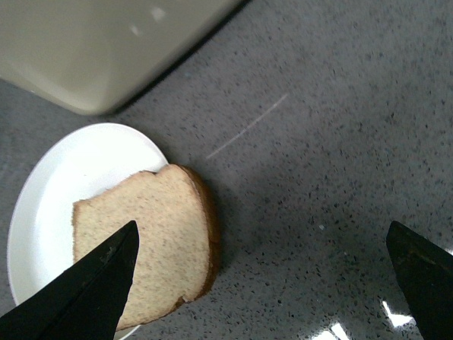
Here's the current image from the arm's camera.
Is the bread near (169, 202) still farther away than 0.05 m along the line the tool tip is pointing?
yes

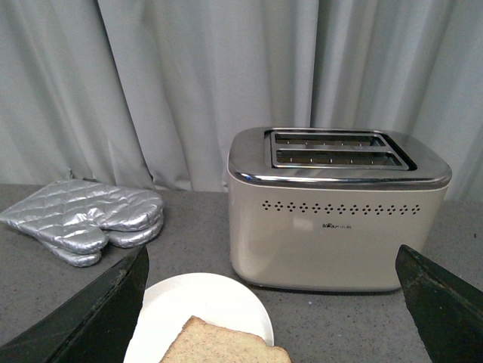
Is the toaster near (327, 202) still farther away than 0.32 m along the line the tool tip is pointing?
no

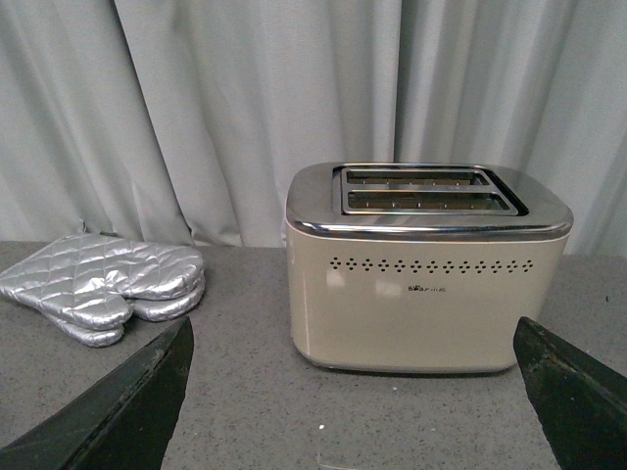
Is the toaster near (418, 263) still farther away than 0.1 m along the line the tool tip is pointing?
yes

